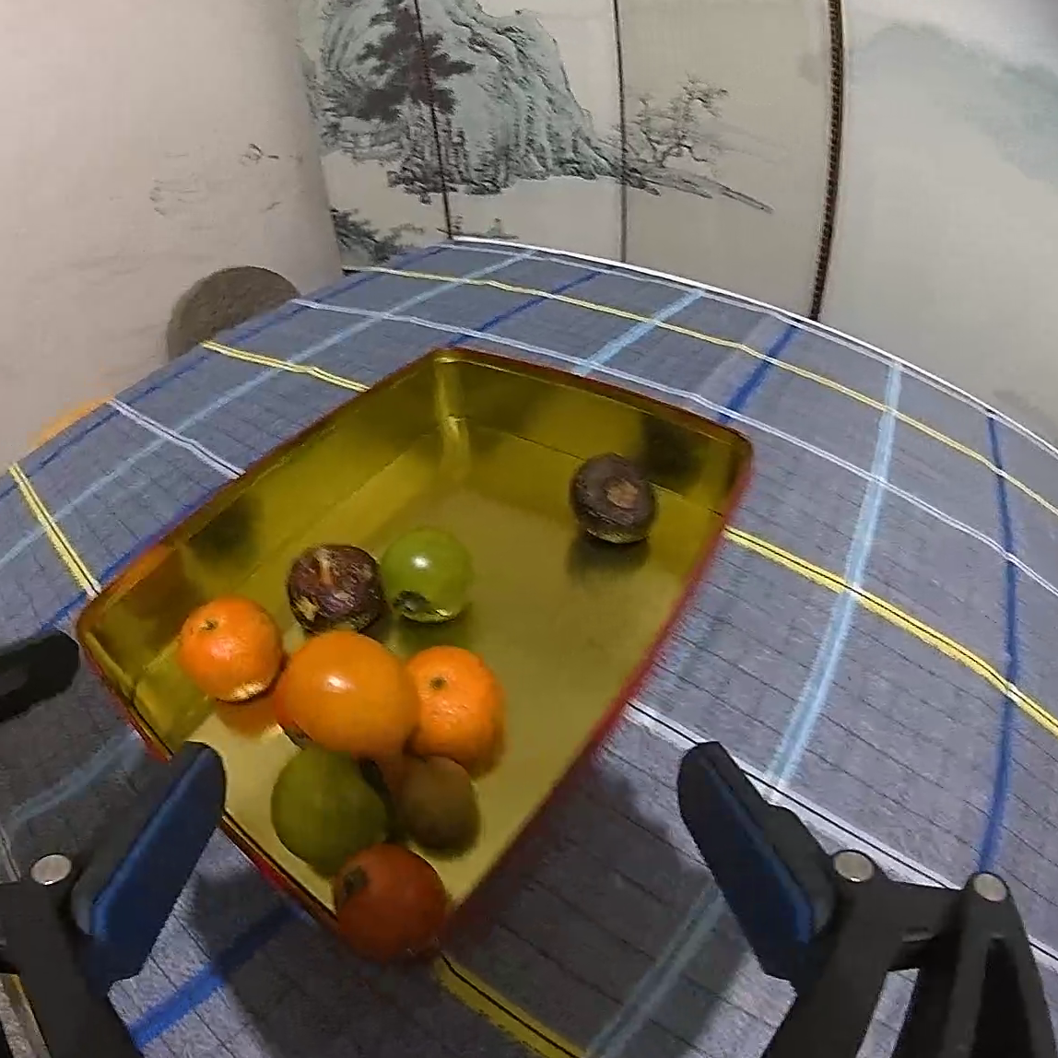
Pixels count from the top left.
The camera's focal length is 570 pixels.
- If the picture loses rows of pixels from its bottom, does the orange-red fruit at (390,897) outlast the big orange at (344,693)?
[1] no
[2] yes
- 1
- If a horizontal line swept down the image from its top edge, which would it touch first, the big orange at (344,693) or the orange-red fruit at (390,897)?
[1] the big orange
[2] the orange-red fruit
- 1
